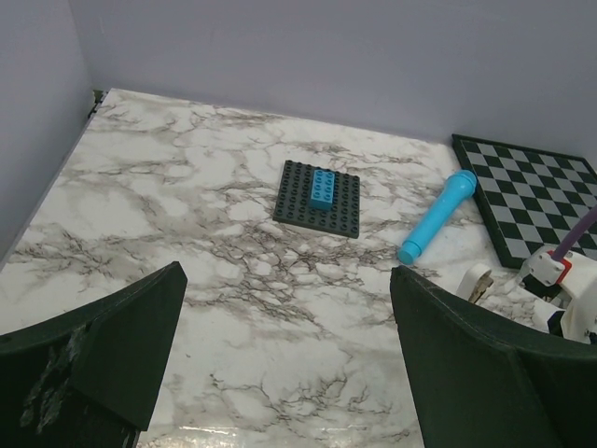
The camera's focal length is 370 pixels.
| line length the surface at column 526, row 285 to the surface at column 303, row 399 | 24.3 centimeters |
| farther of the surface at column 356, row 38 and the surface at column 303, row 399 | The surface at column 356, row 38 |
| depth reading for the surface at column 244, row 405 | 36.9 centimeters |
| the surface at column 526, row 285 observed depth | 28.5 centimeters |
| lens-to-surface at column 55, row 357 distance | 7.2 centimeters |
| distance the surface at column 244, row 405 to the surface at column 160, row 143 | 41.7 centimeters |
